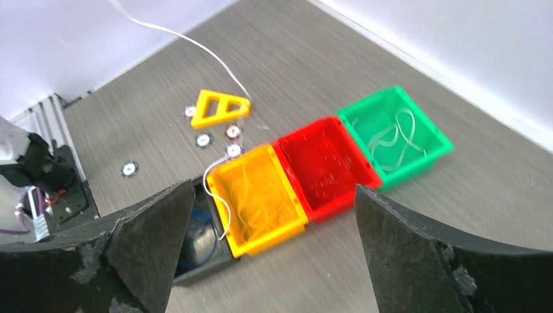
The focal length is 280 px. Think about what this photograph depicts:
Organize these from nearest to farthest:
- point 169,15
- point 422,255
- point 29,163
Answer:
point 422,255 < point 29,163 < point 169,15

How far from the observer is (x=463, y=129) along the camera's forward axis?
1.672 feet

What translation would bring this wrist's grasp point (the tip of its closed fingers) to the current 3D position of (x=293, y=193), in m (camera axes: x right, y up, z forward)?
(0.027, -0.038, 0.277)

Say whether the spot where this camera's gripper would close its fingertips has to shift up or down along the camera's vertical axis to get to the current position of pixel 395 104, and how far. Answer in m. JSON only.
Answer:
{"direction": "up", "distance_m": 0.112}

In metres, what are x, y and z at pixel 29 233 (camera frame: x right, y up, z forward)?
(-0.515, -0.158, 0.578)

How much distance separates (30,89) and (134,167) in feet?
1.376

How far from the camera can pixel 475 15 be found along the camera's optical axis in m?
0.466

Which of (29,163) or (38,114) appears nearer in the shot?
(29,163)

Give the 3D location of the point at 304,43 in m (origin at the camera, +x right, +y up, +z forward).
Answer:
(0.066, 0.281, 0.692)

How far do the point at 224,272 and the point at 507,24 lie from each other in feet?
1.971

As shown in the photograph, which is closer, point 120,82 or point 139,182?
point 139,182

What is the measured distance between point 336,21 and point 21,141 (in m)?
0.710

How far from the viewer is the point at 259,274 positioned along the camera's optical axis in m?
0.459

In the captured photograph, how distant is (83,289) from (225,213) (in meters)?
0.377

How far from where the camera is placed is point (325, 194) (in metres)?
0.496

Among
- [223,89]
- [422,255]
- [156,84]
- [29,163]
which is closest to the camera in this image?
[422,255]

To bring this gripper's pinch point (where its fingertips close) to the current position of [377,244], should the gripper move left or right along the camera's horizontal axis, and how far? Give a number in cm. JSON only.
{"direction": "right", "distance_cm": 4.4}

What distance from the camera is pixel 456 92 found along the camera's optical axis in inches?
21.94

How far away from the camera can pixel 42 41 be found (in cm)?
68.4

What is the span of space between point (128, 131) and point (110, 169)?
101 mm

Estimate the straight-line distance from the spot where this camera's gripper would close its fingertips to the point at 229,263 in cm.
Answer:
32.7

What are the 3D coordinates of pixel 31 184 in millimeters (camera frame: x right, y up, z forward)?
(-475, -53, 537)

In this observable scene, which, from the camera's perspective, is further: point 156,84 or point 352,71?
point 156,84

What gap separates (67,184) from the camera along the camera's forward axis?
0.600 metres

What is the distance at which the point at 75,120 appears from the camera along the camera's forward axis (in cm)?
71.7

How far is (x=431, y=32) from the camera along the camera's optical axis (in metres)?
0.554

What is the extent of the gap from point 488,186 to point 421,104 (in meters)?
0.190
